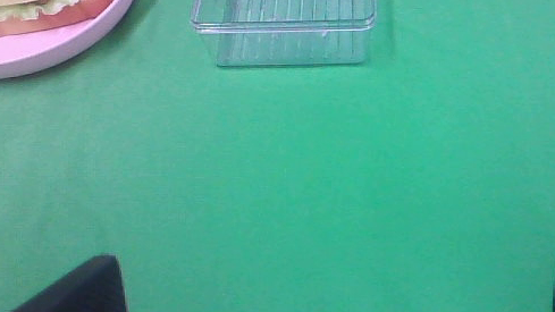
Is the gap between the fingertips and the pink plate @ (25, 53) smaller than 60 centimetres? Yep.
